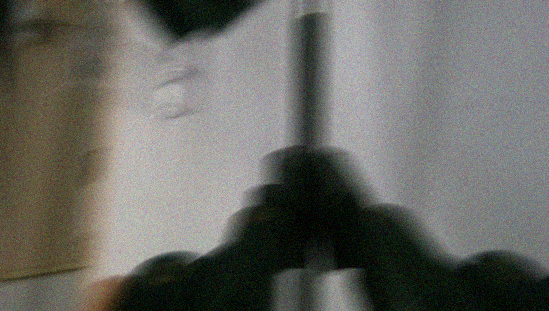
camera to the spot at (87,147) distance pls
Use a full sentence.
Looking through the camera, the spot at (87,147) is about 1.299 m away.
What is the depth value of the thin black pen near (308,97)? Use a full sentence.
By my estimate, the thin black pen near (308,97) is 0.080 m from the camera.
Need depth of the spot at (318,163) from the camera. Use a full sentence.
By my estimate, the spot at (318,163) is 0.086 m from the camera.
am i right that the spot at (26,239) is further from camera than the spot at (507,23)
Yes
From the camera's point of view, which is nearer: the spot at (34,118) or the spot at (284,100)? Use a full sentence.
Of the two, the spot at (34,118) and the spot at (284,100), the one nearest the camera is the spot at (284,100).
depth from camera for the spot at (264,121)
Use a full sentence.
The camera sees the spot at (264,121) at a depth of 0.216 m.
